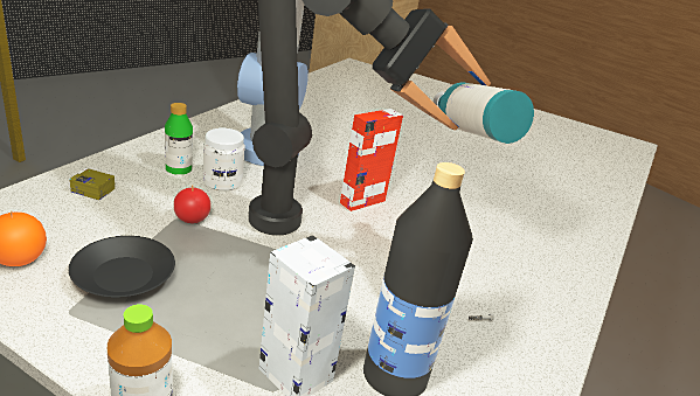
From where the picture was taken, the bottle located at <179, 140> is about one hundred twelve centimetres away.
The distance between the camera and the jar located at <223, 159> comes out to one hundred nine centimetres.
The difference in camera distance, the box located at <92, 183> minus point <73, 353>, is thirty centimetres.
Between the bottle located at <179, 140> and the jar located at <223, 159>, the distance is eleven centimetres.
In this image, the depth of point <637, 257> is roughly two hundred forty-eight centimetres.
